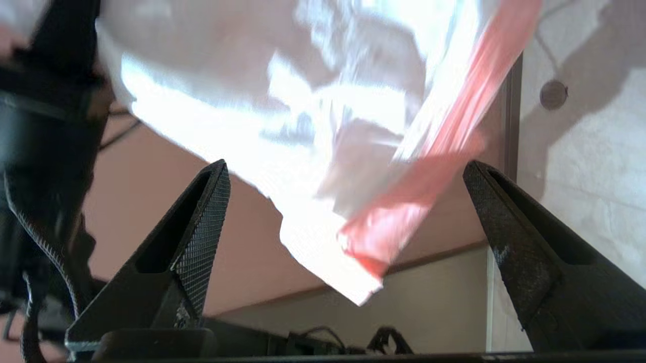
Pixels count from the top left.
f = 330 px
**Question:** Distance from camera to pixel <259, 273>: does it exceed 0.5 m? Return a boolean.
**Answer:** true

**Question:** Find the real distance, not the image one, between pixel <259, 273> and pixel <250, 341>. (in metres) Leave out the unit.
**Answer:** 0.205

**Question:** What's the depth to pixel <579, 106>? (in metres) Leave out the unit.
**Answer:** 0.598

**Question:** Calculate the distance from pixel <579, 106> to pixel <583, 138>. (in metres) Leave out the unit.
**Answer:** 0.061

